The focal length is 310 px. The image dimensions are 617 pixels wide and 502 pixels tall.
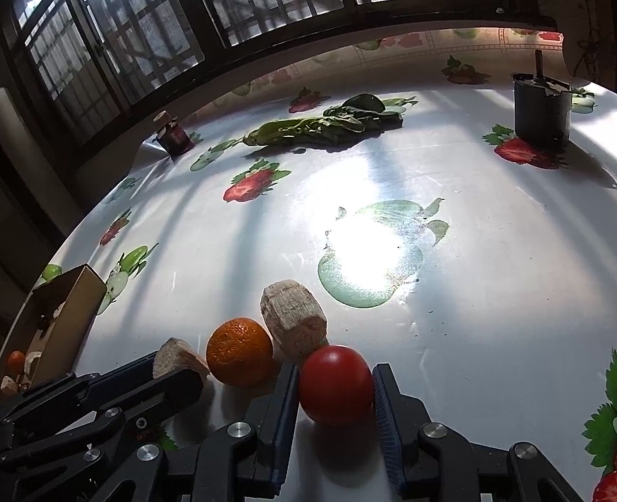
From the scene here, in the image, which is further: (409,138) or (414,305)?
(409,138)

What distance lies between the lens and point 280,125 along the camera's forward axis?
35.0 cm

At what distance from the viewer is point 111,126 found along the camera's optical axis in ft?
4.740

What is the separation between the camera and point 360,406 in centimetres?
10.0

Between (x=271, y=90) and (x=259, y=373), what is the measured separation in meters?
0.548

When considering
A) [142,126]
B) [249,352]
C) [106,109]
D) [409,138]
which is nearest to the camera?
[249,352]

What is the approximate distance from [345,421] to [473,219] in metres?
0.141

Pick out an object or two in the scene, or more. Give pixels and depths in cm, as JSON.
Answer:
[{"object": "mandarin", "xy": [239, 351], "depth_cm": 12.9}, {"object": "red tomato", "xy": [336, 385], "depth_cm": 10.0}]

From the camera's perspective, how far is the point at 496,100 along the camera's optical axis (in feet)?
0.984

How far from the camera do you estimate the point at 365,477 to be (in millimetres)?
92

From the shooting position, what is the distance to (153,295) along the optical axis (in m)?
0.229

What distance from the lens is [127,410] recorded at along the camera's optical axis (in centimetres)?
10.0

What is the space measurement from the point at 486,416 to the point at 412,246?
10.3 cm

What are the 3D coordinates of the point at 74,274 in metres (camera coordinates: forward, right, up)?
(0.269, -0.263, -0.015)

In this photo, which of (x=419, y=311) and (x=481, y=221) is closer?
(x=419, y=311)

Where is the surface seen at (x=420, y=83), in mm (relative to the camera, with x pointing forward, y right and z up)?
(411, 169, 271)

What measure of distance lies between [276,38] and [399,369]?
1.360m

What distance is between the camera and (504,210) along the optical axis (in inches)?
6.53
